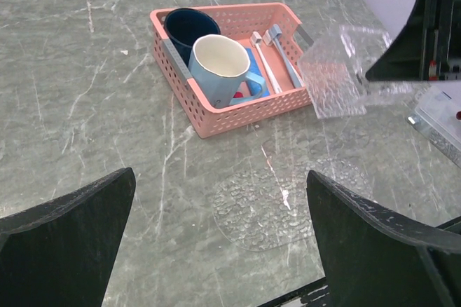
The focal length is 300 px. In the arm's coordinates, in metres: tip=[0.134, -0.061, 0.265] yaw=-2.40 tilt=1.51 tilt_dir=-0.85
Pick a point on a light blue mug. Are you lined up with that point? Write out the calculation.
Light blue mug: at (218, 61)
Where the gripper would land if lowered vertically: (148, 277)
Offset right in the picture: about 0.042 m
Offset up in the picture: about 0.284 m
Picture right, in the arm's axes = (cos(yaw), sin(yaw)) = (cos(-2.40), sin(-2.40)) = (-0.737, -0.675)
Picture up, in the arm's axes = (-sin(yaw), cos(yaw)) = (0.675, -0.737)
Move = offset right * picture right + offset up * picture up = 0.042 * (-0.737, -0.675) + 0.284 * (0.675, -0.737) = (0.161, -0.238) m
New position = tip + move = (0.134, -0.061) + (0.161, -0.238) = (0.295, -0.299) m
Length of the move = sqrt(0.161^2 + (-0.238)^2) = 0.287 m
Lined up (within 0.02 m)? 0.287 >= 0.02, so no
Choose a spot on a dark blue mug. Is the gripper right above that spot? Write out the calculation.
Dark blue mug: at (190, 24)
Where the gripper would land if lowered vertically: (148, 277)
Offset right in the picture: about -0.006 m, ignoring height (the point only appears right of the landing spot because of the viewpoint)
Offset up in the picture: about 0.377 m
Picture right, in the arm's axes = (cos(yaw), sin(yaw)) = (cos(-2.40), sin(-2.40)) = (-0.737, -0.675)
Picture up, in the arm's axes = (-sin(yaw), cos(yaw)) = (0.675, -0.737)
Move = offset right * picture right + offset up * picture up = -0.006 * (-0.737, -0.675) + 0.377 * (0.675, -0.737) = (0.259, -0.274) m
New position = tip + move = (0.134, -0.061) + (0.259, -0.274) = (0.393, -0.335) m
Length of the move = sqrt(0.259^2 + (-0.274)^2) = 0.377 m
Lined up (within 0.02 m)? 0.377 >= 0.02, so no
